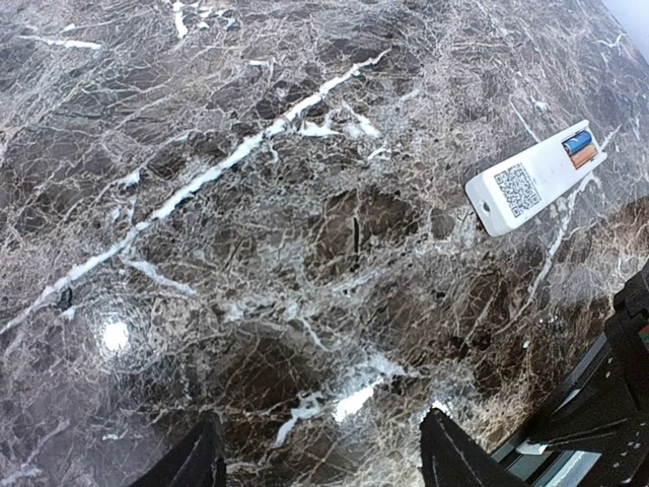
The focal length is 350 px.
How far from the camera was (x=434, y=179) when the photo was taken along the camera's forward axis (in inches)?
7.19

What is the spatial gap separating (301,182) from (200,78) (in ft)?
0.274

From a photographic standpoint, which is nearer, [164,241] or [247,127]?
[164,241]

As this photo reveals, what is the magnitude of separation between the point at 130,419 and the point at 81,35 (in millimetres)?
230

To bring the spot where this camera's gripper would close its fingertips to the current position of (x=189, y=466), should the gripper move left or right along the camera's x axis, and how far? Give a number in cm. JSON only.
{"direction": "left", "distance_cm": 3.1}

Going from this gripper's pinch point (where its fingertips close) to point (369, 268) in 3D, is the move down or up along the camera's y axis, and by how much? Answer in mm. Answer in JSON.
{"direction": "up", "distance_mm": 43}

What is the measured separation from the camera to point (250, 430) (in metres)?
0.137

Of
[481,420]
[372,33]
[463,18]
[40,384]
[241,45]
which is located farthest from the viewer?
[463,18]

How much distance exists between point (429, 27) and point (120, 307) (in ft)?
0.876

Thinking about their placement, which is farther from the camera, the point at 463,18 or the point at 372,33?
the point at 463,18

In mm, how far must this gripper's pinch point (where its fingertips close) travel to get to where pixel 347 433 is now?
63

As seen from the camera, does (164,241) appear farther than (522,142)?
No

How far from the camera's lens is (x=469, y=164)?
19.0cm

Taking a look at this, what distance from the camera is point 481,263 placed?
17.7 centimetres

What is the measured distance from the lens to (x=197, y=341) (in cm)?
14.2

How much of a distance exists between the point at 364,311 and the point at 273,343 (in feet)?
0.145

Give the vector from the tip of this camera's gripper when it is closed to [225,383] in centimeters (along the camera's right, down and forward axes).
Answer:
(-4.2, 0.6, 4.8)

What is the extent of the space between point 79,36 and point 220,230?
0.172 meters

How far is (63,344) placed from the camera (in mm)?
128

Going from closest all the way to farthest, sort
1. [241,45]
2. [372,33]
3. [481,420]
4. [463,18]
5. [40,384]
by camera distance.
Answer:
1. [40,384]
2. [481,420]
3. [241,45]
4. [372,33]
5. [463,18]

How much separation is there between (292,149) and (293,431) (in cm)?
13.4

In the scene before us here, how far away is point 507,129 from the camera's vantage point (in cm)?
20.5

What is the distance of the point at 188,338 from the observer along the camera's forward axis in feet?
0.464

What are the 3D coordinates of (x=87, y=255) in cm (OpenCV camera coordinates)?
(-10.7, 0.5, 13.9)

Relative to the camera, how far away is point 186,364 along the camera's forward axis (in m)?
0.138

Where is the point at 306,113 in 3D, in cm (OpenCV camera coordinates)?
(-0.5, -7.0, 17.7)

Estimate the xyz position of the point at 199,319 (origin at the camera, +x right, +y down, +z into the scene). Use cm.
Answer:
(-5.1, 3.2, 14.4)
